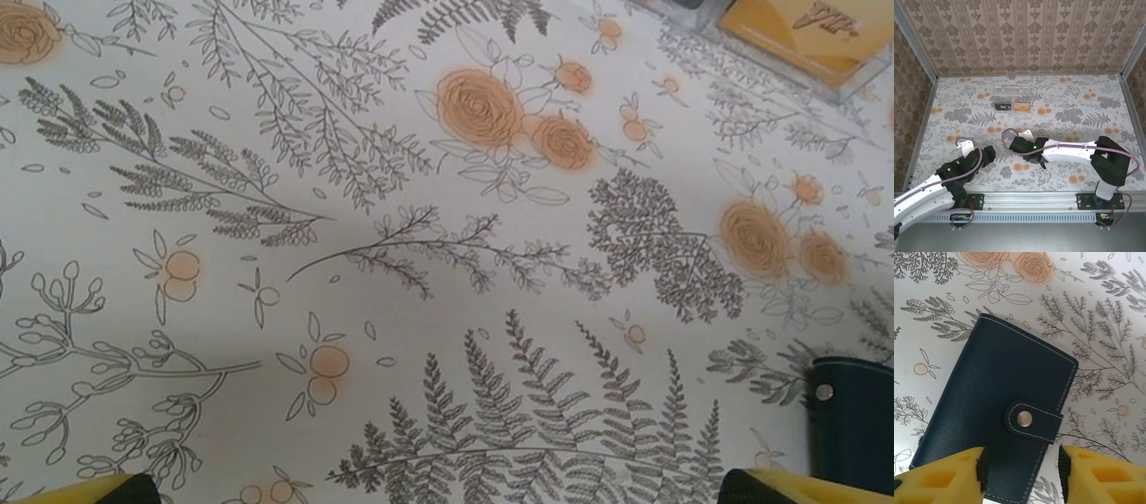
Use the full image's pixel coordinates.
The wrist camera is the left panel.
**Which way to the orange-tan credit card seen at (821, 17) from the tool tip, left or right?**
right

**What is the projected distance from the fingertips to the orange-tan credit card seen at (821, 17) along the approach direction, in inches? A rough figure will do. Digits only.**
11

